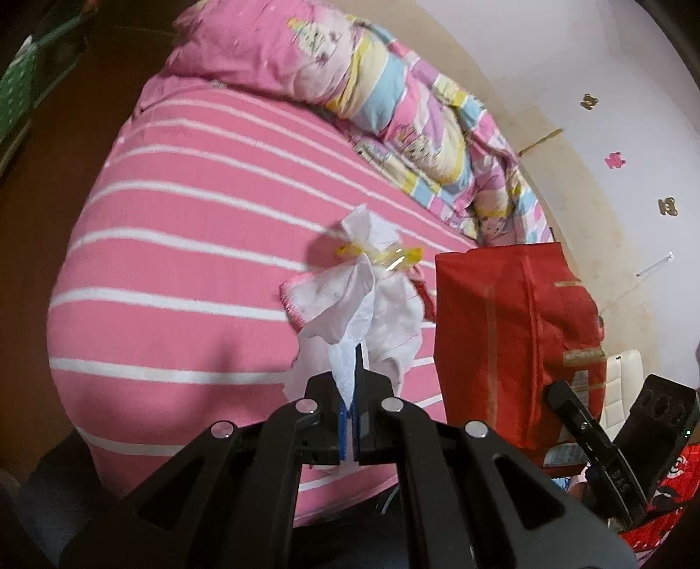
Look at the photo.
**Question:** Identify whichever of point 306,415 and point 127,182 lies farther from the camera. Tell me briefly.
**Answer:** Between point 127,182 and point 306,415, the one that lies farther from the camera is point 127,182.

**Question:** For my depth test, please say which of point 241,160 and point 143,155 is the farther object. Tell me briefly.
**Answer:** Between point 241,160 and point 143,155, the object deeper in the scene is point 241,160.

**Question:** is point 337,358 behind point 401,367 depth-wise
Return a boolean.
**Answer:** false

**Question:** For this image, determine the depth of point 547,130. Answer in inches. Tell me briefly.
**Answer:** Point 547,130 appears at a camera distance of 55.0 in.

